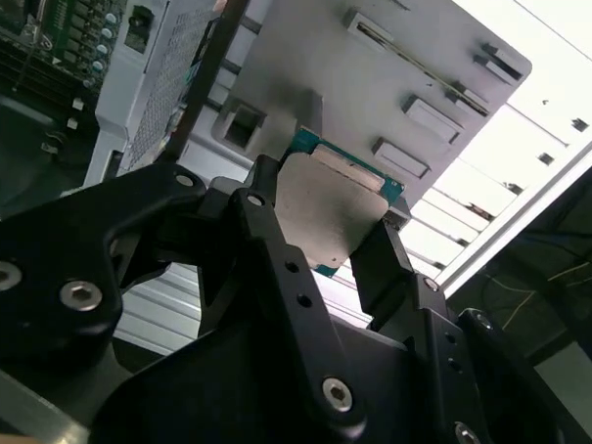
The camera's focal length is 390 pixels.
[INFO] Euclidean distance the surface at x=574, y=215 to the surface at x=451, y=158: 120.6 cm
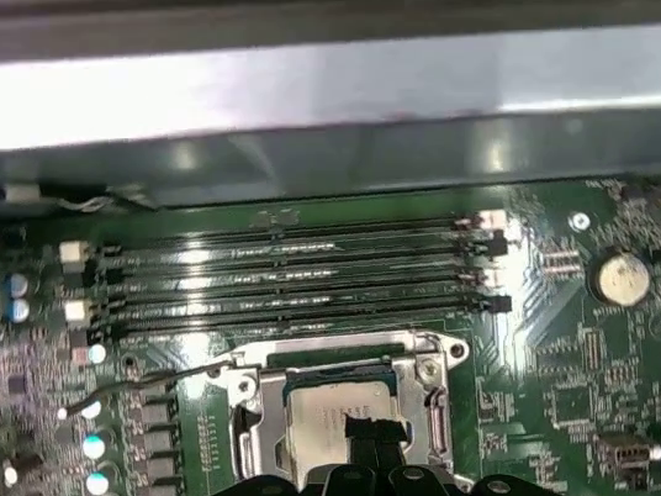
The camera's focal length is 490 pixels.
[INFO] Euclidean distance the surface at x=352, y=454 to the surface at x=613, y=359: 11.9 cm
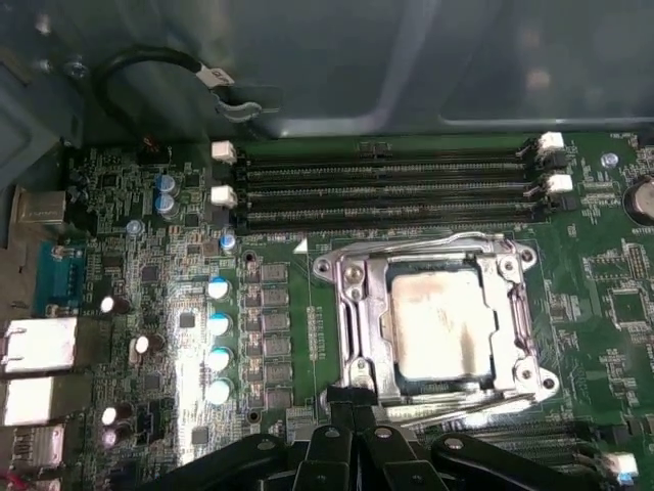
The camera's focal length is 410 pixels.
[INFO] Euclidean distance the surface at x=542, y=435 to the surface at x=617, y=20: 15.9 cm
